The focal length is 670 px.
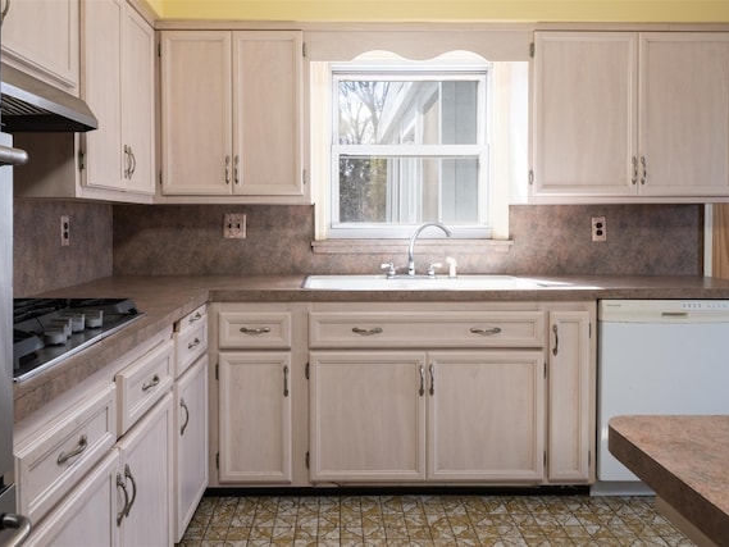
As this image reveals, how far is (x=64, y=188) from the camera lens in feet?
6.75

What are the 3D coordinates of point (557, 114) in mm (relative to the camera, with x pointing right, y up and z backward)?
(854, 701, -2991)

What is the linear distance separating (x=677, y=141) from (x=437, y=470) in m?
1.78

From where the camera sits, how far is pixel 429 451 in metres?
2.71

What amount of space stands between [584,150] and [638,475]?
91.1 inches

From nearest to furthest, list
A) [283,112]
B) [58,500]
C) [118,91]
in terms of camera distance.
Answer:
[58,500] < [118,91] < [283,112]

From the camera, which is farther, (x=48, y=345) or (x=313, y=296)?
(x=313, y=296)

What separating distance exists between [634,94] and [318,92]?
4.79 ft

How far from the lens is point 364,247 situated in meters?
3.31

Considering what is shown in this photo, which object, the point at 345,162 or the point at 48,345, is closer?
the point at 48,345

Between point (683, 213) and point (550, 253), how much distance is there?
69cm

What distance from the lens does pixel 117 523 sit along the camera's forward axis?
5.08 ft

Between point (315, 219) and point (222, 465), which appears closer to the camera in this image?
point (222, 465)

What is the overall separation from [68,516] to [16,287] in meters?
1.22

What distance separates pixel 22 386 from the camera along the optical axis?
3.57 feet

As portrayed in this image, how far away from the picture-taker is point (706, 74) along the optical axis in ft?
9.88

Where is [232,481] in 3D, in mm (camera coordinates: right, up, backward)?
(-529, -832, -2690)

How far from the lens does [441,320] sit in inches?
105

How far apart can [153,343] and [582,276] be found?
7.07 feet

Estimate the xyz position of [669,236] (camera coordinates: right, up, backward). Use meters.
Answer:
(1.51, 0.18, -3.37)

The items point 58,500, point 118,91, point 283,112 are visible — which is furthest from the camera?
point 283,112

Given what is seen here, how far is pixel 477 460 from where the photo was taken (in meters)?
2.72

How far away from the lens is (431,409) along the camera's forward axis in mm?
2697
